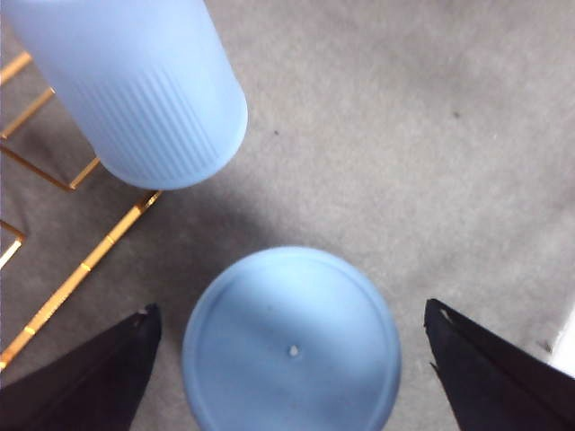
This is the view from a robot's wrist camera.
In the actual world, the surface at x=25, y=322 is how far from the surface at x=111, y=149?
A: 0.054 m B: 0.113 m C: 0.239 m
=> B
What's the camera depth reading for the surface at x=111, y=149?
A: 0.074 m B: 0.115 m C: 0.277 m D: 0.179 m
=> D
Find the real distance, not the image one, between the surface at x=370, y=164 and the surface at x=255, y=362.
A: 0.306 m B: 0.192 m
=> B
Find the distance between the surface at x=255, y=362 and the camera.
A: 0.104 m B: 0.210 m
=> A
